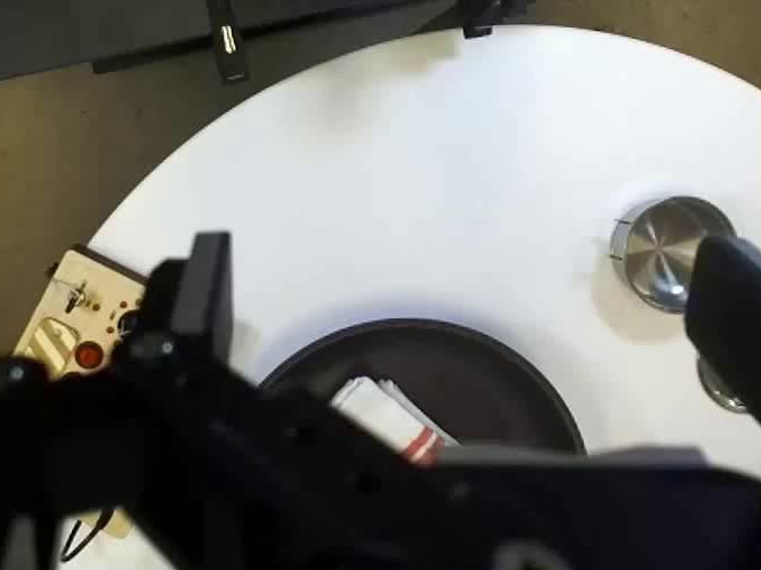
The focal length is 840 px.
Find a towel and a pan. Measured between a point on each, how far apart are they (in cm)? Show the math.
Towel: pixel (386, 412), depth ≈ 69.8 cm
Pan: pixel (495, 384), depth ≈ 72.2 cm
Offset in the image plane ≈ 9.8 cm
Depth offset = 72.2 − 69.8 = 2.4 cm
Total distance = √(offset in the image plane² + depth offset²) = √(9.8² + 2.4²) = 10.1 cm
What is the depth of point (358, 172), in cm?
71.6
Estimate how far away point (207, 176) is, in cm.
70.9
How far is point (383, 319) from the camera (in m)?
0.695
